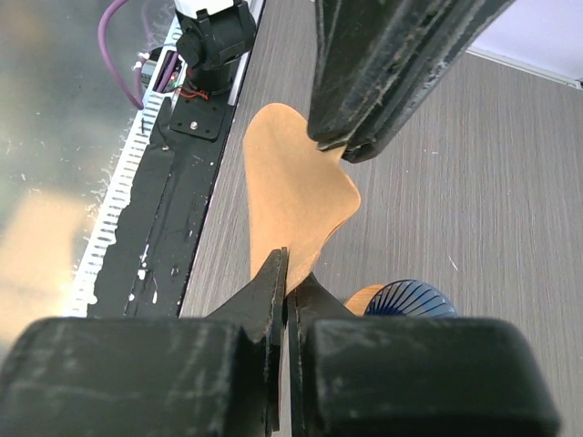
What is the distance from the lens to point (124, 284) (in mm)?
436

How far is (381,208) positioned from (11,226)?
19.31 inches

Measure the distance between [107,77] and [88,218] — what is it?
213 mm

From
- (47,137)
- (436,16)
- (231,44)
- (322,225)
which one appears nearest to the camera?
(436,16)

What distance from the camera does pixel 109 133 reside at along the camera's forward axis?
0.49 metres

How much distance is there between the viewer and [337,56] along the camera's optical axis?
3.89 inches

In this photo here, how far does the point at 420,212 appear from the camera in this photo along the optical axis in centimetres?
55.4

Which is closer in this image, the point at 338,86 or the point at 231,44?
the point at 338,86

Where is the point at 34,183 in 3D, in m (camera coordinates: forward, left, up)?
(0.449, 0.329, 0.044)

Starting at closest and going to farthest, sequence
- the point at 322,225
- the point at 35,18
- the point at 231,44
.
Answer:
1. the point at 322,225
2. the point at 231,44
3. the point at 35,18

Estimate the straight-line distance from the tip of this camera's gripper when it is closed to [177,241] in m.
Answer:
0.35

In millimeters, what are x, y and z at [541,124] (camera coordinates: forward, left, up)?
(665, -469, 177)

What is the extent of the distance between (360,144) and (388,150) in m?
0.50

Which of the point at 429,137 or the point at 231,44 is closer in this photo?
the point at 231,44

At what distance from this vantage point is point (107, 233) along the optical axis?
0.45 m

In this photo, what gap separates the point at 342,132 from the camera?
0.319 feet

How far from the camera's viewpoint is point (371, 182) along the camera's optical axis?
0.55m

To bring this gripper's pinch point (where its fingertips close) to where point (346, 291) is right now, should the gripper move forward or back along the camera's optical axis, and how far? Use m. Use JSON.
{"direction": "forward", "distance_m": 0.343}

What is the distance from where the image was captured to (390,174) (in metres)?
0.56

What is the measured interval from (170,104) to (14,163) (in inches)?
8.41

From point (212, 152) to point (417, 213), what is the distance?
1.061ft

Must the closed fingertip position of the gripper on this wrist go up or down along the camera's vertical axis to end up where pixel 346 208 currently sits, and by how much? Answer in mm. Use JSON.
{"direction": "up", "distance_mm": 21}

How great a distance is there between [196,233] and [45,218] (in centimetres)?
18.5

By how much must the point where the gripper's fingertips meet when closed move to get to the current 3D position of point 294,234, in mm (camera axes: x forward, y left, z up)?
(-20, -3, 12)

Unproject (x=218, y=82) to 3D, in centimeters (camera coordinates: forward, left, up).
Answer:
(50.6, 10.6, 19.3)

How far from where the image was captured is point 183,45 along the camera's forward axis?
43.3 cm

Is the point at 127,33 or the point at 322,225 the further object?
the point at 127,33
